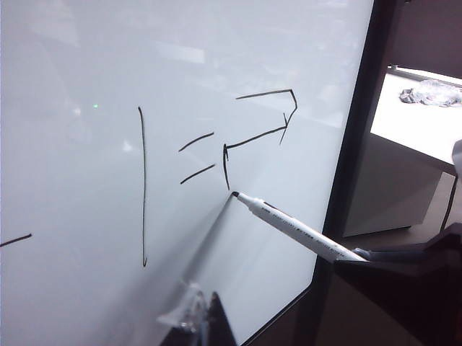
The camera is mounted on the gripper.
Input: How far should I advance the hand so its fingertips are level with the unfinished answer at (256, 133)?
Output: 0.204 m
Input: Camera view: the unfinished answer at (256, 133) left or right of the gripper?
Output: Right
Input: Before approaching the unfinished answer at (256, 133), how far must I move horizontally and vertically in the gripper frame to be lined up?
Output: 0.024 m right; 0.029 m down
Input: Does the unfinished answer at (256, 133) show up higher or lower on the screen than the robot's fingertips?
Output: Higher
